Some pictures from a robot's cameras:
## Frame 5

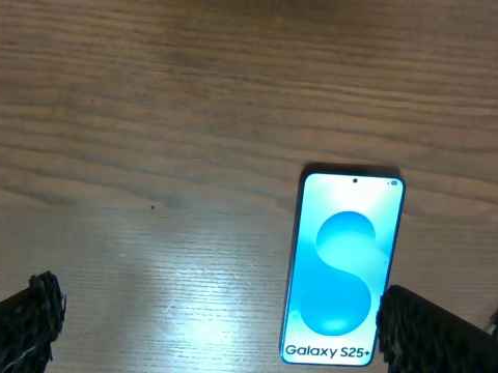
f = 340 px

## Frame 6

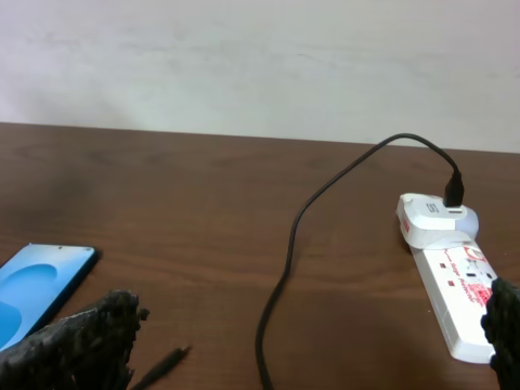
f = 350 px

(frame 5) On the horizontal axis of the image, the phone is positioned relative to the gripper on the right.
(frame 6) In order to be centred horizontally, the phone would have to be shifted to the right.
